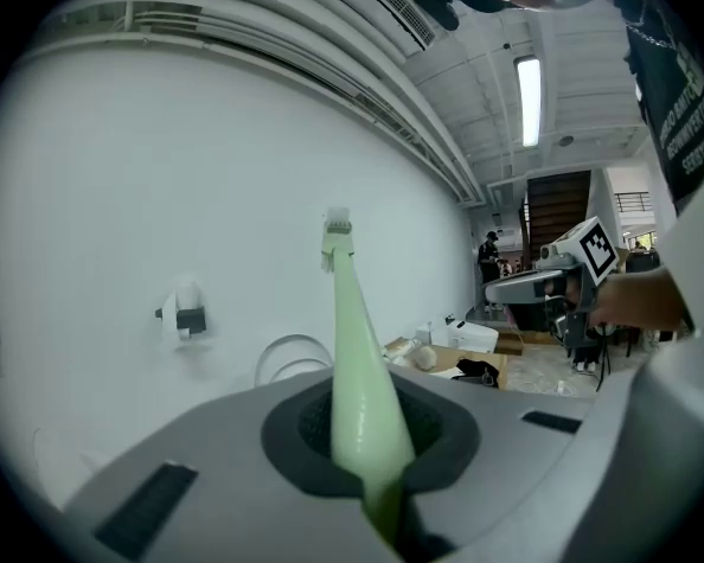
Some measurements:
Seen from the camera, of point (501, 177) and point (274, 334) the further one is point (501, 177).
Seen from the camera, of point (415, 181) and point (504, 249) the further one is point (504, 249).
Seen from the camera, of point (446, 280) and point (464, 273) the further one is point (464, 273).
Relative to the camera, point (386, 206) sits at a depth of 1.40 meters.
